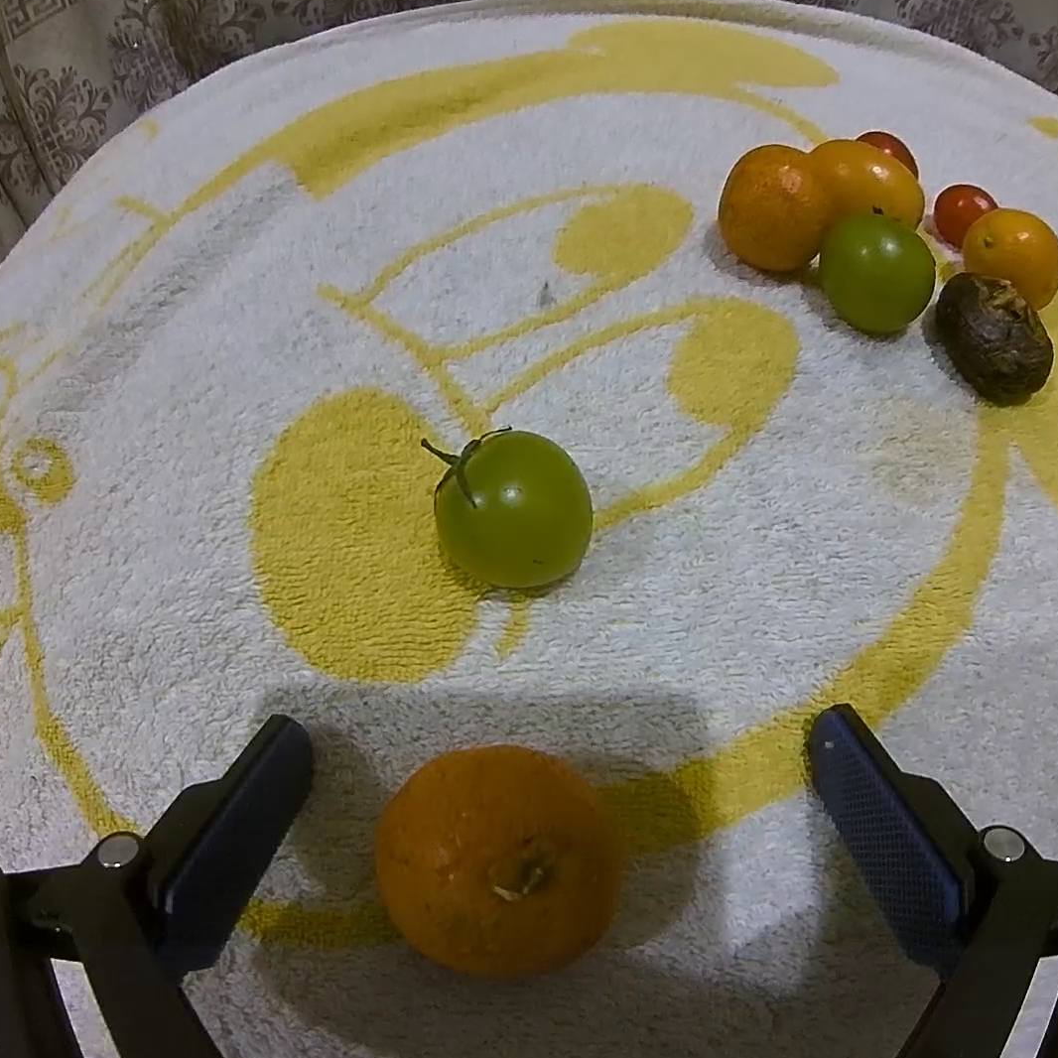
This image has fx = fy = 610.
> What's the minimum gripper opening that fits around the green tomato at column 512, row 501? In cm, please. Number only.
2.9
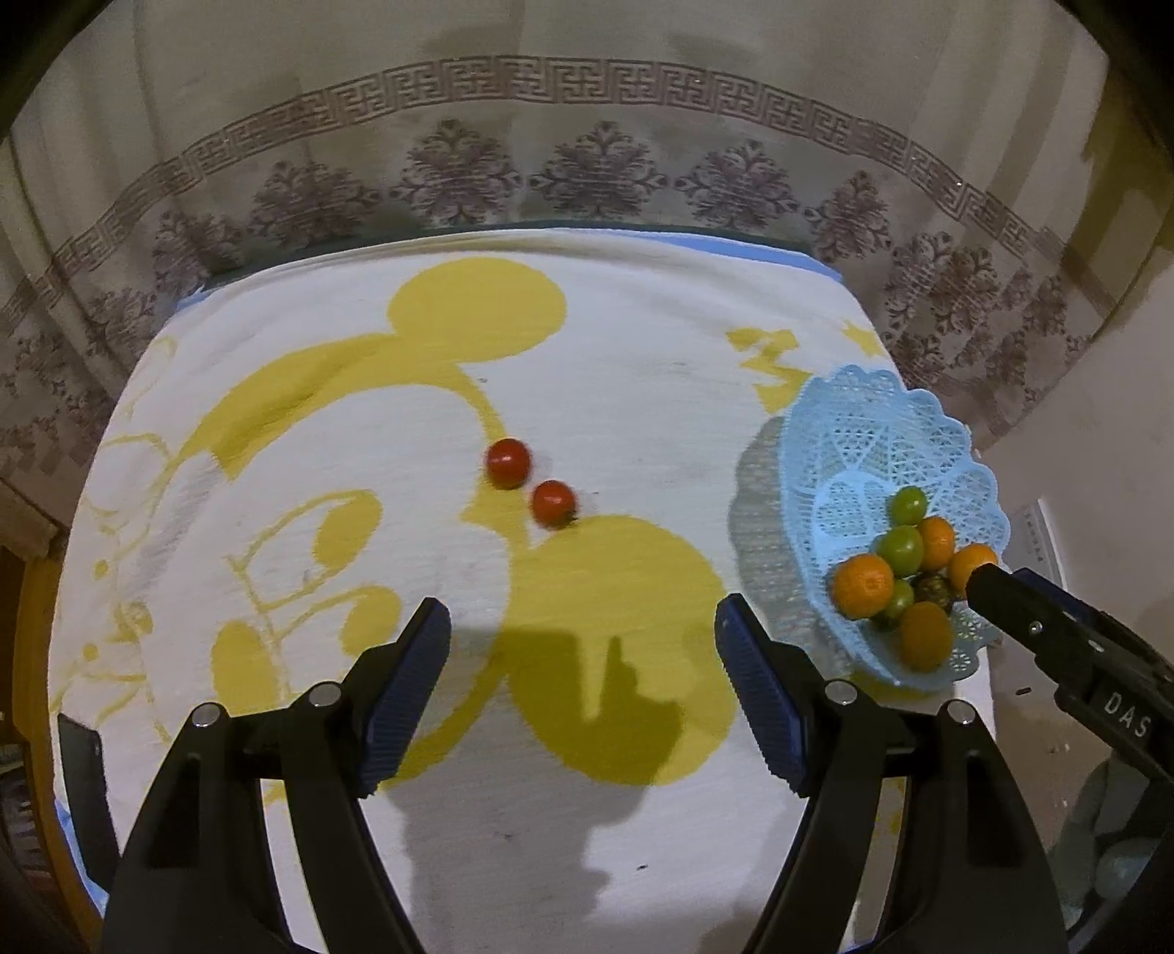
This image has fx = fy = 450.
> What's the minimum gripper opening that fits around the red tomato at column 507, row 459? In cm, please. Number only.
2.7
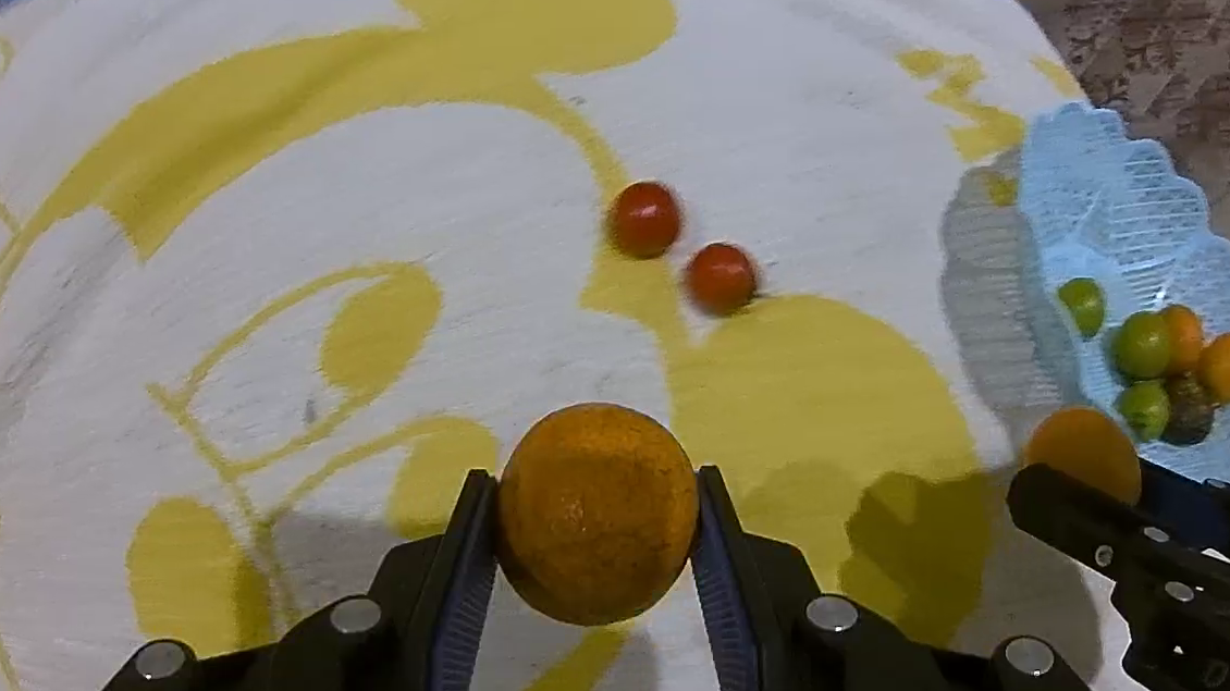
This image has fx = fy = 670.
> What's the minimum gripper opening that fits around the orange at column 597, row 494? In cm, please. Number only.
3.3
